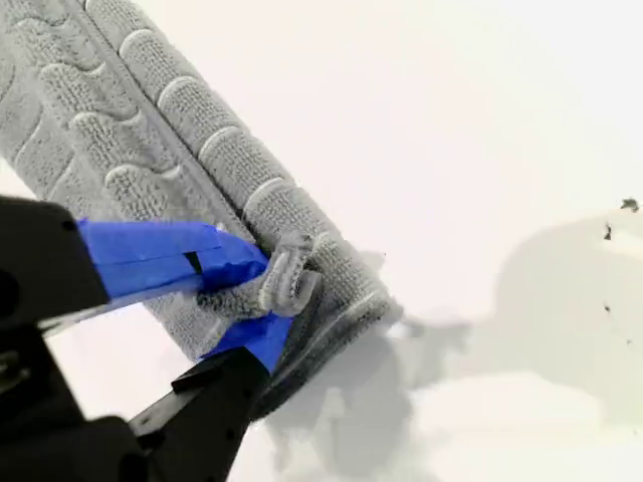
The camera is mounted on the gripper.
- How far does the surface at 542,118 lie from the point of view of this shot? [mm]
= 114
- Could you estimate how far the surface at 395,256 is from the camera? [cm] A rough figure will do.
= 14
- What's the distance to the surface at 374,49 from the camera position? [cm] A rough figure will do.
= 12
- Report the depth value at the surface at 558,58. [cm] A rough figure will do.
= 11
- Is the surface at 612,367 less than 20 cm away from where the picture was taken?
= Yes.
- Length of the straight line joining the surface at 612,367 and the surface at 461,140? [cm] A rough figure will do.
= 7
